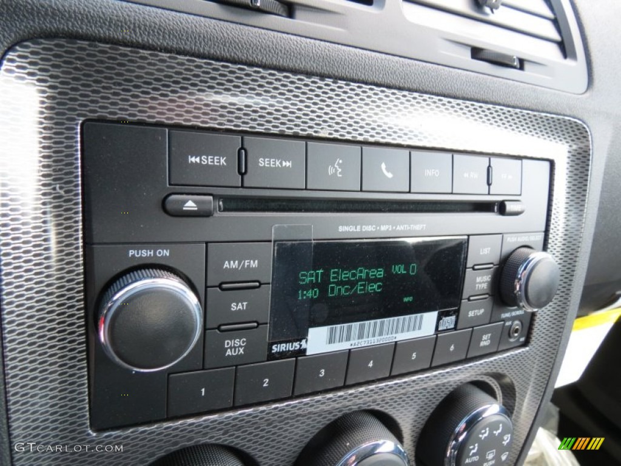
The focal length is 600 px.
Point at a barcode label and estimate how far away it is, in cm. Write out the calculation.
Pixel: (370, 332)
Endpoints: (308, 342), (435, 322)
Span in pixels = √((435 - 308)² + (342 - 322)²) = 129 px
True span ≈ 5.3 cm
Distance = focal length × true span / span in pixels = 600 × 5.3 / 129 = 24.7 cm
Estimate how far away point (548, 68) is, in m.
0.270
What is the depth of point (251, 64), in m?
0.206
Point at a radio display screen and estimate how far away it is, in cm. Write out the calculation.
Pixel: (361, 290)
Endpoints: (271, 309), (463, 270)
Span in pixels = √((463 - 271)² + (309 - 270)²) = 196 px
True span ≈ 7.9 cm
Distance = focal length × true span / span in pixels = 600 × 7.9 / 196 = 24.2 cm
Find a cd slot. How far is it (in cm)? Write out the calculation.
Pixel: (349, 206)
Endpoints: (220, 204), (495, 206)
Span in pixels = √((495 - 220)² + (206 - 204)²) = 275 px
True span ≈ 10.7 cm
Distance = focal length × true span / span in pixels = 600 × 10.7 / 275 = 23.3 cm
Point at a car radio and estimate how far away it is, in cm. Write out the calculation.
Pixel: (298, 266)
Endpoints: (89, 281), (544, 244)
Span in pixels = √((544 - 89)² + (281 - 244)²) = 457 px
True span ≈ 17.3 cm
Distance = focal length × true span / span in pixels = 600 × 17.3 / 457 = 22.7 cm
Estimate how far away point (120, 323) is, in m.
0.194
